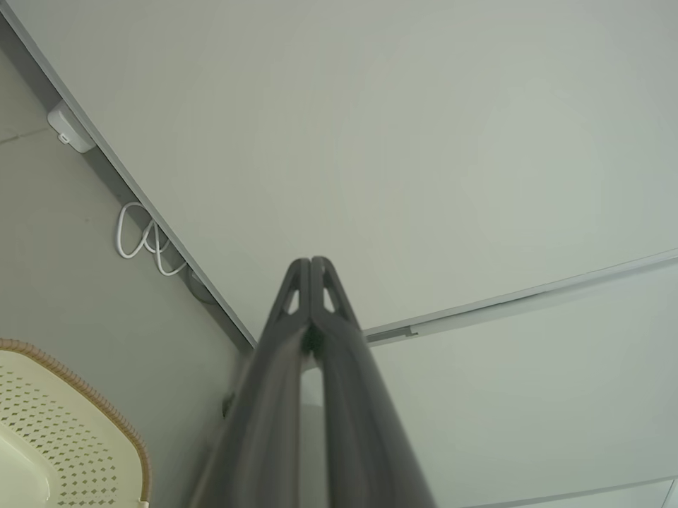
<question>i need the depth for the spot at (423, 406)
A. 69.5 centimeters
B. 113.2 centimeters</question>
<answer>B. 113.2 centimeters</answer>
<question>Tell me which of the spot at (425, 419) and the spot at (190, 130) is more distant from the lens.
A. the spot at (425, 419)
B. the spot at (190, 130)</question>
<answer>A. the spot at (425, 419)</answer>
<question>The spot at (115, 123) and the spot at (56, 370): which is further from the camera?
A. the spot at (115, 123)
B. the spot at (56, 370)</question>
<answer>A. the spot at (115, 123)</answer>
<question>Tell me how far into the scene the spot at (227, 298) sits, measured from the camera.
A. 133.3 centimeters
B. 86.7 centimeters</question>
<answer>B. 86.7 centimeters</answer>
<question>How far would I have to move to get from the spot at (362, 146) to the spot at (115, 123) in a straight line?
A. 6.4 centimeters
B. 12.4 centimeters
C. 24.1 centimeters
D. 46.9 centimeters</question>
<answer>D. 46.9 centimeters</answer>
